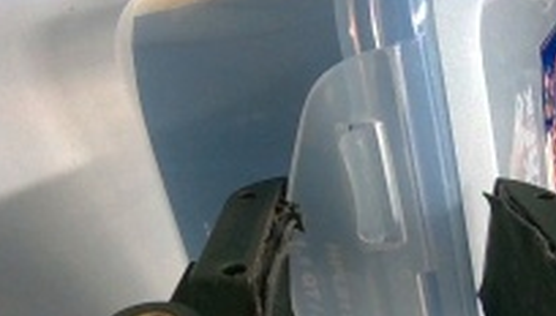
<question>The spot at pixel column 358, row 197 — depth?</question>
<answer>Looking through the camera, the spot at pixel column 358, row 197 is about 99 mm away.</answer>
<question>So how far away from us is the spot at pixel column 551, row 246 in this picture?</question>
<answer>The spot at pixel column 551, row 246 appears at a camera distance of 79 mm.</answer>
<question>If I'm looking through this camera, how far away is the spot at pixel column 80, row 287?</question>
<answer>The camera sees the spot at pixel column 80, row 287 at a depth of 135 mm.</answer>
<question>Is it the case that the spot at pixel column 6, row 211 is closer to the camera than the spot at pixel column 366, row 44? Reply YES or NO.</question>
<answer>NO.</answer>
